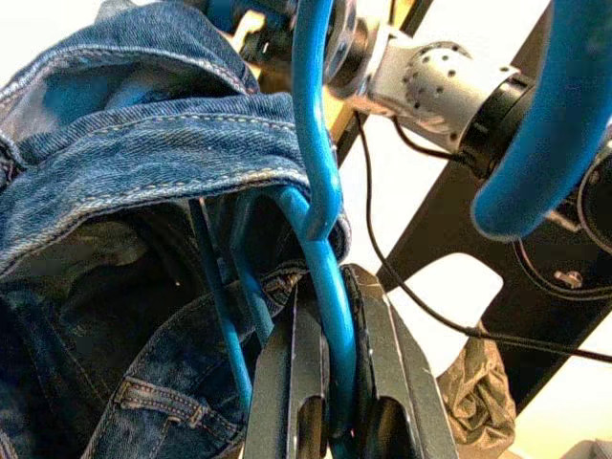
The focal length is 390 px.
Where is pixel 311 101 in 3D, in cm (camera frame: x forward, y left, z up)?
(6.7, 0.0, 2.2)

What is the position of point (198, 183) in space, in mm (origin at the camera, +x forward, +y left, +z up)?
(93, 26, 11)

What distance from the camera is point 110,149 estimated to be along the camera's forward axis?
4.11 inches

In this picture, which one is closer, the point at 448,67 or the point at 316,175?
the point at 316,175

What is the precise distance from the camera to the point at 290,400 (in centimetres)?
6.4

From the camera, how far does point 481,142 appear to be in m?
0.26

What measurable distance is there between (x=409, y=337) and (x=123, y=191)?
0.07 meters

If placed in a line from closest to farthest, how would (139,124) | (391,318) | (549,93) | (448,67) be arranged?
(549,93)
(391,318)
(139,124)
(448,67)

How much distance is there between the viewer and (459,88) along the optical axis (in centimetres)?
26.1

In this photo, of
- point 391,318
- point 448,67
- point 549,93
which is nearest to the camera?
point 549,93

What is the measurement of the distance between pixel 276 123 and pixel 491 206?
0.07 metres

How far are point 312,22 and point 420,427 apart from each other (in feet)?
0.23

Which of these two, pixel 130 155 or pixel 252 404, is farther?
pixel 130 155

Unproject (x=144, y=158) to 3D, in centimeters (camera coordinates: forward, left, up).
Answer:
(10.1, 4.2, 1.8)

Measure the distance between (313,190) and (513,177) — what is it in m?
0.03

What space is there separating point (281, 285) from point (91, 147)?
0.221 ft

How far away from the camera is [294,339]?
0.07 metres

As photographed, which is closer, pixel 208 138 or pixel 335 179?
pixel 335 179

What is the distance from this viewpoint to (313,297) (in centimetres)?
8.2

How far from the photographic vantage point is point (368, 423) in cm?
6.7

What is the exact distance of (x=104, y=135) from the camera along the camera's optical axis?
109 millimetres

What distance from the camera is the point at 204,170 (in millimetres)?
96

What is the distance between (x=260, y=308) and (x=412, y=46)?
246 mm
